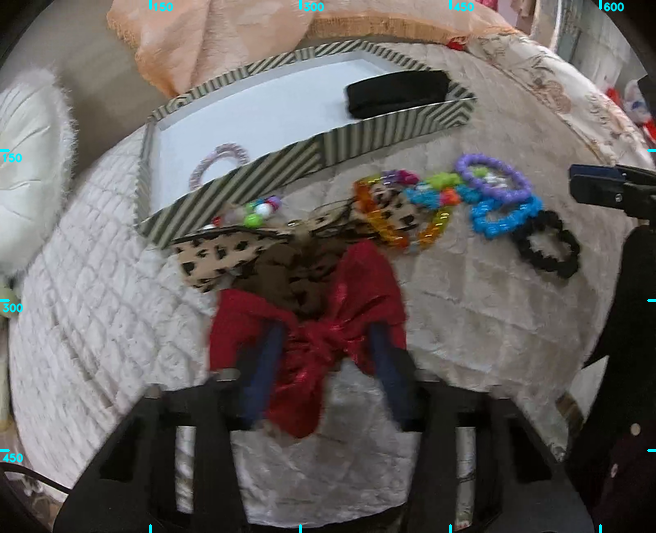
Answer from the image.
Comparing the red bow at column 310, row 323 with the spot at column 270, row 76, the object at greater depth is the spot at column 270, row 76.
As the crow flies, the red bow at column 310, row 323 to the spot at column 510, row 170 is 0.21 m.
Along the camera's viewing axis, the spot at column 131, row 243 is 0.19 m out.
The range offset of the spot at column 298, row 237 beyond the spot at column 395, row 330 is 0.03 m.
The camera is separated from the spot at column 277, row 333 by 0.10 m.
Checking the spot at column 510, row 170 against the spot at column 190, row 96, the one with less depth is the spot at column 510, row 170.
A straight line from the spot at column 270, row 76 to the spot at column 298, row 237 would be 0.30 m long.
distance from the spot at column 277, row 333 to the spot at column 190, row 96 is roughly 0.34 m
